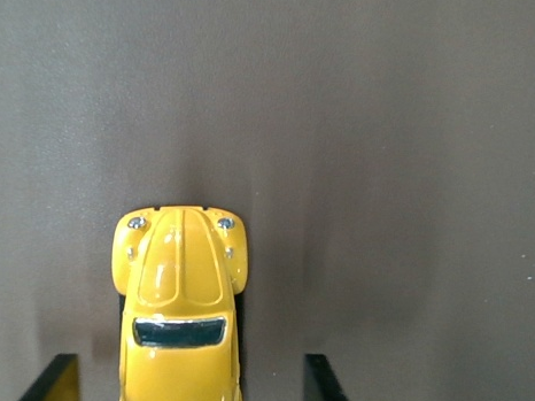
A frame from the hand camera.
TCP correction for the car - left 0.2cm / up 1.8cm
